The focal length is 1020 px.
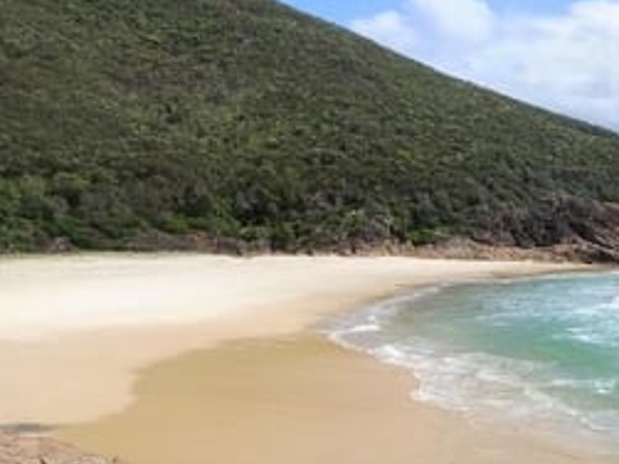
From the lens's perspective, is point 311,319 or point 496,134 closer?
point 311,319

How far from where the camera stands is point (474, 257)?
52.7 m

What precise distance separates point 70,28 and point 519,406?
170ft

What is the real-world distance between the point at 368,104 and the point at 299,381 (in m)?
48.9

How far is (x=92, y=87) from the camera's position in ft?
182

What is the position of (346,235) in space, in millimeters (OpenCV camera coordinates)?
(1906, 192, 49347)

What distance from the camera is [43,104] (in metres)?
52.0

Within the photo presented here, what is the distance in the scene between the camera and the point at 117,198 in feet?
153

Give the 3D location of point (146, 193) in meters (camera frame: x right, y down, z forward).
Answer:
(-7.38, -1.75, 47.84)

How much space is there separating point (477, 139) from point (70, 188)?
26.7 meters

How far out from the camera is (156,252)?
43429 mm

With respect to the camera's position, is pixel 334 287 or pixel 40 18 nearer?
pixel 334 287

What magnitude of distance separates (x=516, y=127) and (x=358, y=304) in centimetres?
4058

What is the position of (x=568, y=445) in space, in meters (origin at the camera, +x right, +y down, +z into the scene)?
(2.81, 2.30, 10.70)

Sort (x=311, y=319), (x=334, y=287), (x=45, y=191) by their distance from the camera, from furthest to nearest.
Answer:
(x=45, y=191), (x=334, y=287), (x=311, y=319)

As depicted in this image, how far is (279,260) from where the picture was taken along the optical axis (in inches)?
1684

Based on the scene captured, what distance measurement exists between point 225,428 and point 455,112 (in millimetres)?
56727

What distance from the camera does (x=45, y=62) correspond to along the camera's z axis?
55.7 meters

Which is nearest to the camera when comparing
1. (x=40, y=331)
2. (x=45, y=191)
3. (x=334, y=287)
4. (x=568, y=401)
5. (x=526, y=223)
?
(x=568, y=401)

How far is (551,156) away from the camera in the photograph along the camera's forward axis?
2491 inches

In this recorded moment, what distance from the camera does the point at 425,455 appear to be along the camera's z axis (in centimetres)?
1027

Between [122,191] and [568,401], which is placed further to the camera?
[122,191]

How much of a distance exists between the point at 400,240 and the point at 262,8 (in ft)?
88.3
